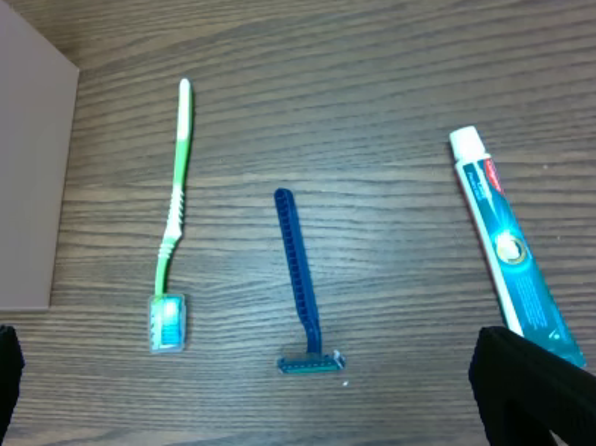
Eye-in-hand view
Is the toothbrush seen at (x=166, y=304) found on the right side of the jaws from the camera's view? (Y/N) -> N
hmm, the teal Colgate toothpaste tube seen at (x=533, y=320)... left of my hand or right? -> right
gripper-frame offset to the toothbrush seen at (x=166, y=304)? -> 1.9 inches left, 5.0 inches down, 6.7 inches forward
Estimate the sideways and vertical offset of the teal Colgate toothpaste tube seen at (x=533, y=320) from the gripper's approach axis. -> 6.4 inches right, 4.2 inches down
